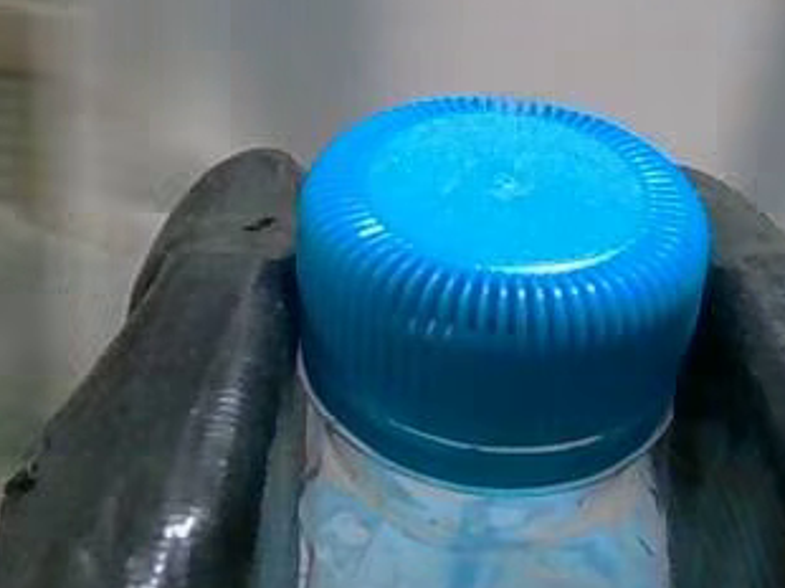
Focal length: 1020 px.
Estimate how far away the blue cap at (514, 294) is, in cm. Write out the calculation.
Real span ≈ 2.8 cm
Opposite edges: (300, 294), (702, 294)
Span in the image = 702 - 300 = 402 px
Depth = focal length · real span / span in the image = 1020 · 2.8 / 402 = 7.1 cm
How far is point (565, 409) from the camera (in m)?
0.067
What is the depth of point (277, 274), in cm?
7.4
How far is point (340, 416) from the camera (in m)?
0.073
